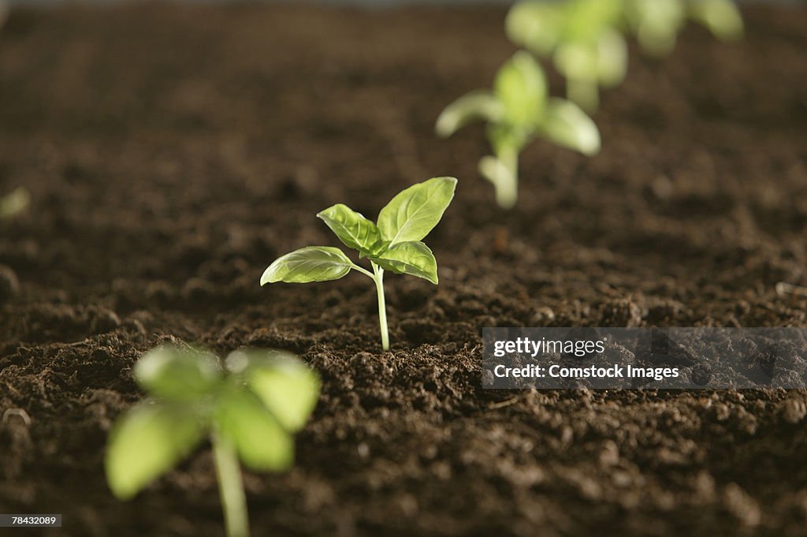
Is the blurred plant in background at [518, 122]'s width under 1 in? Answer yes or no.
no
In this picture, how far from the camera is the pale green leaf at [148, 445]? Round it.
30 cm
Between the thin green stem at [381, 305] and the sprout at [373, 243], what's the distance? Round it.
2 cm
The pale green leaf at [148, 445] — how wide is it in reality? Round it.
2 cm
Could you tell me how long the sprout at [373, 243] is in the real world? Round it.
7 cm
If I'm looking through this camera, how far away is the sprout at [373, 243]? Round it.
39 cm
